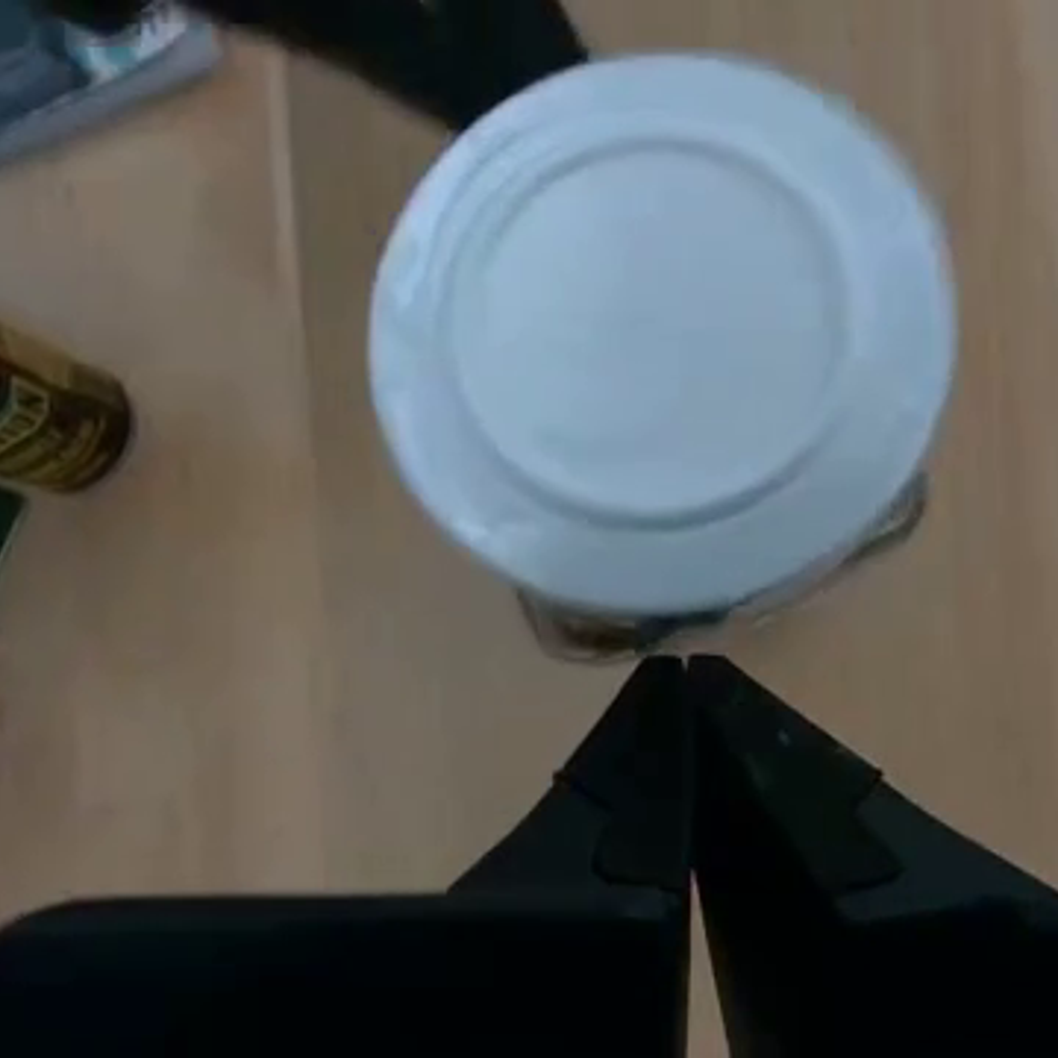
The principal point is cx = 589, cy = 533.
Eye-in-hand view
Output the position of the white-lidded jar relative to the camera: x, y, z in inches, axes x right, y down, z forward.
Answer:
[0.2, -0.7, 3.0]
